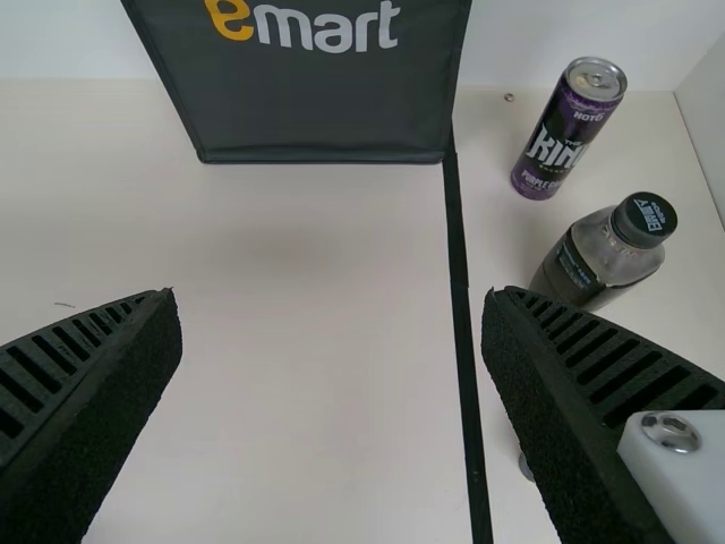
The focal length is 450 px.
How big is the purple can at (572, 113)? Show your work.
Actual size ≈ 15.6 cm
Edges: (518, 192), (609, 62)
Size in pixels = √((609 - 518)² + (192 - 62)²) = 159 px
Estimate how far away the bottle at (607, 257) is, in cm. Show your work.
Actual size ≈ 6.5 cm
Edges: (582, 219), (628, 289)
Size in pixels = √((628 - 582)² + (289 - 219)²) = 84 px
Depth = focal length × actual size / size in pixels = 450 × 6.5 / 84 = 34.8 cm
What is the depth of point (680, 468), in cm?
5.5
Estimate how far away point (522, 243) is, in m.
0.493
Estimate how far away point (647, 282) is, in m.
0.476
